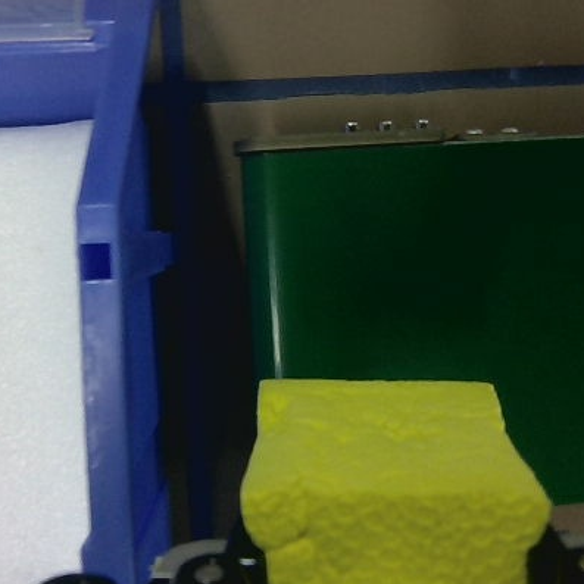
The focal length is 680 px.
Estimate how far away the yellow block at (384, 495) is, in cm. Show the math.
Real size ≈ 5.8 cm
Edge pixels: (241, 495), (546, 495)
Size in the image = 546 - 241 = 305 px
Depth = focal length * real size / size in the image = 680 * 5.8 / 305 = 12.9 cm
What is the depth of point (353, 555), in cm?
12.9
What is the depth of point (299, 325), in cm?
25.0
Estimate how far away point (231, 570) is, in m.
0.115
